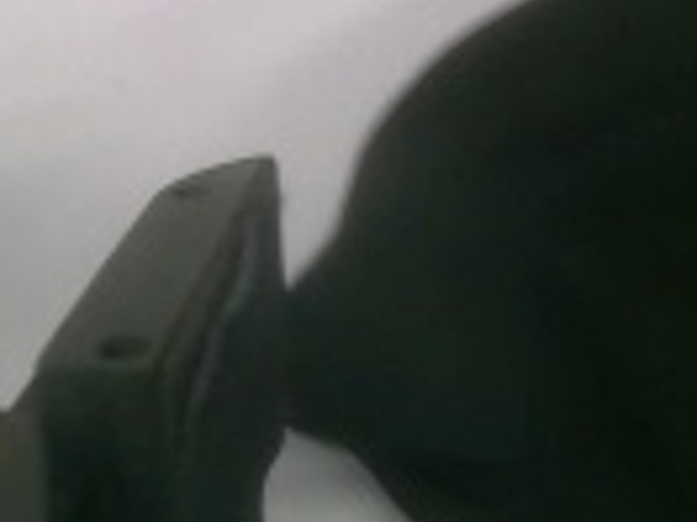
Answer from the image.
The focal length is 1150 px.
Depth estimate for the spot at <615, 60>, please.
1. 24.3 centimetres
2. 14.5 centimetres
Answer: 2
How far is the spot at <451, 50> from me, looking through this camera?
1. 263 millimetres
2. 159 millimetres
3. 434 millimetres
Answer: 2
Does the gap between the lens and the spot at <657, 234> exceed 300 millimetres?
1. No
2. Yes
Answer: 1
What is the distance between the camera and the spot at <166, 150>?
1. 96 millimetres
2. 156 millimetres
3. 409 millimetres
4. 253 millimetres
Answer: 2
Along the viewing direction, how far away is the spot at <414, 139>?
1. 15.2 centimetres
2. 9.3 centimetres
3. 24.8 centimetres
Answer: 1
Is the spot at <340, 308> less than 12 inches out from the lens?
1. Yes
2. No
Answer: 1
